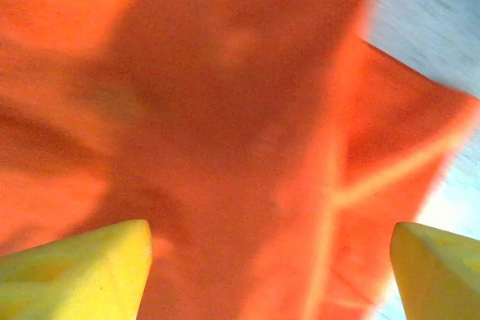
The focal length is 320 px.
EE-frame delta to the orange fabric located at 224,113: left 0.024 metres; up 0.000 metres; forward 0.083 metres
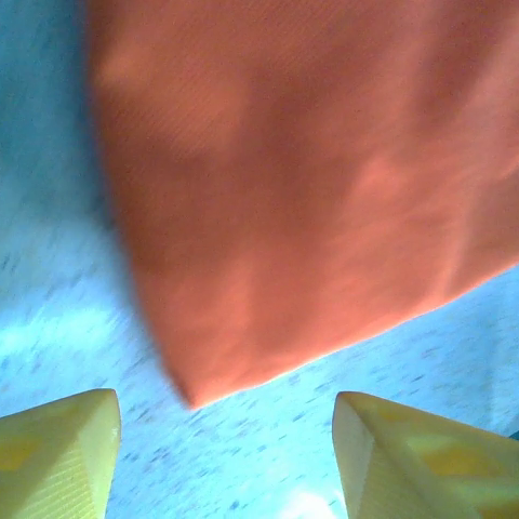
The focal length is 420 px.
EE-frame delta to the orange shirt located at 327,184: right 0.031 metres; up 0.034 metres; forward 0.059 metres
